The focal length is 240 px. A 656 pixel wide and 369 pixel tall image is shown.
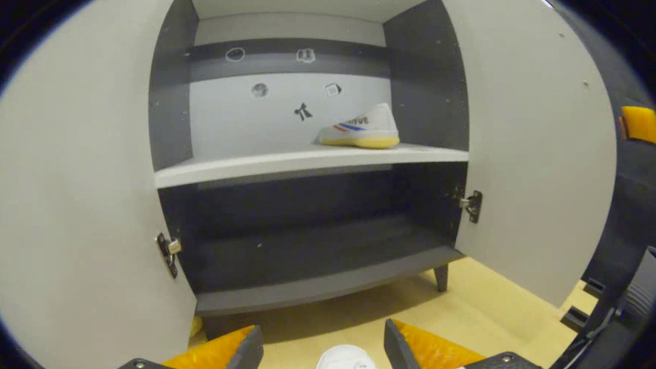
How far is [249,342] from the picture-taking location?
0.342ft

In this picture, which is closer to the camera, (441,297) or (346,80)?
(441,297)

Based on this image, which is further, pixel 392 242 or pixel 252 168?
pixel 392 242

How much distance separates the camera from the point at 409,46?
457 mm

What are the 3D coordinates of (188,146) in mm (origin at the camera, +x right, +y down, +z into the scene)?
(-289, -98, 429)

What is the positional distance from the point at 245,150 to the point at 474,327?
24.69 inches

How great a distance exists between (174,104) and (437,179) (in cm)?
53.0

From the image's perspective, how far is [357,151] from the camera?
0.318 m

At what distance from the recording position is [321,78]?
0.517 meters

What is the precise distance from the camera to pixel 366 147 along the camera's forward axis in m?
0.356

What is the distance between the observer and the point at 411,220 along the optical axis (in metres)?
0.533

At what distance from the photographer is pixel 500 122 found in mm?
289

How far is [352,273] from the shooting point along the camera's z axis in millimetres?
341

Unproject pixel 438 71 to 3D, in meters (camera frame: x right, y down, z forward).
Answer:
(0.228, -0.272, 0.397)

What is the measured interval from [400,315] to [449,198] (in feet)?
0.887

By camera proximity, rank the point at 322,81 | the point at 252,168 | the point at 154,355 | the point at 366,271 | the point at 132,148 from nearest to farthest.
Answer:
the point at 154,355, the point at 132,148, the point at 252,168, the point at 366,271, the point at 322,81

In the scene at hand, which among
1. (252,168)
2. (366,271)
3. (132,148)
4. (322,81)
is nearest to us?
(132,148)

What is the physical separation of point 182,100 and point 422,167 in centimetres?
53.0

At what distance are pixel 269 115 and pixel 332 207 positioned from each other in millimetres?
287

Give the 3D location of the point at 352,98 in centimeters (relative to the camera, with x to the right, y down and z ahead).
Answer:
(6.1, -24.5, 55.4)

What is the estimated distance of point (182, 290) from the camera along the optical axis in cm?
22.5

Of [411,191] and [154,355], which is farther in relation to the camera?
[411,191]

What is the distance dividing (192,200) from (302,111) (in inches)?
12.87
